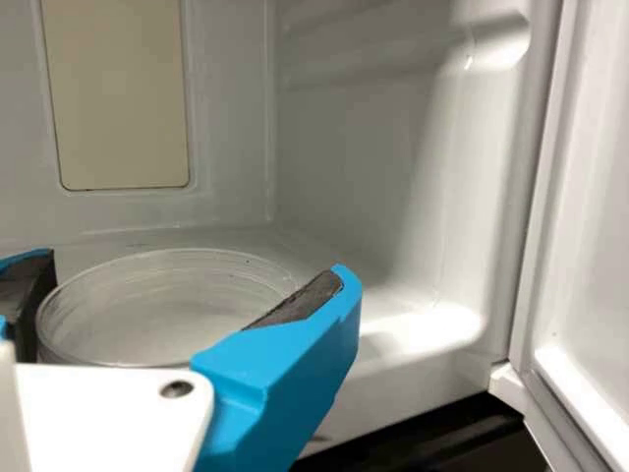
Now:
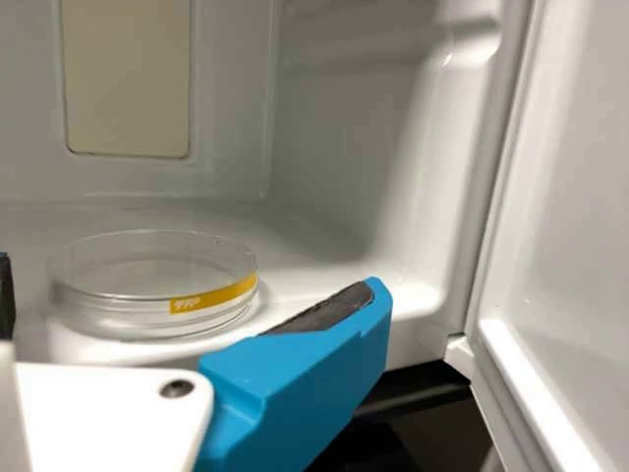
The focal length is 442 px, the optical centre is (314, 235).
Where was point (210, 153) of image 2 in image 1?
[212, 179]
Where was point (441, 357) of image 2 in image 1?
[486, 389]
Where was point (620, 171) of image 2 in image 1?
out of view
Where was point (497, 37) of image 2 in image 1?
[526, 35]
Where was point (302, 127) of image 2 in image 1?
[307, 145]
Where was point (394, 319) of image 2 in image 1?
[433, 352]
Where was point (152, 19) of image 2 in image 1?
[143, 44]
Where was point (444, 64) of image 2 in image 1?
[465, 68]
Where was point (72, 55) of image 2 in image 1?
[60, 88]
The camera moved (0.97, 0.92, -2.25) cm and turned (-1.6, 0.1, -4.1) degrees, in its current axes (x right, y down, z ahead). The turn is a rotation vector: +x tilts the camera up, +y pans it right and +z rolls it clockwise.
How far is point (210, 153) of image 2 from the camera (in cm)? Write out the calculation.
In image 1: (212, 179)
Lens distortion: small
With the camera's turn undone = (212, 179) rotated by (1.6, -0.1, 4.1) degrees = (215, 159)
Parallax in y = 159 − 153 = 6 px, too small to triangulate
Depth by eye ≈ 43.0 cm
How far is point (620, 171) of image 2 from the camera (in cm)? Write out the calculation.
In image 1: out of view, so can't triangulate
Depth by eye ≈ 16.7 cm
